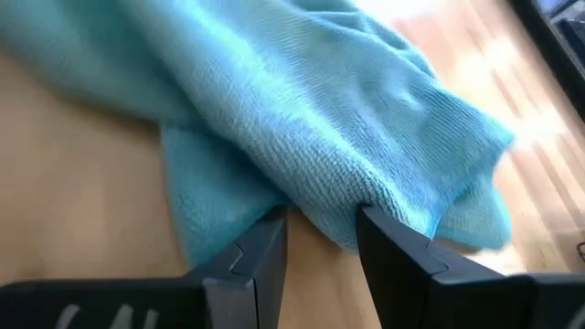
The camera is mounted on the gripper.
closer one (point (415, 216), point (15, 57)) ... point (15, 57)
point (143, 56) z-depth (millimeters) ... 116
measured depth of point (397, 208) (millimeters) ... 109
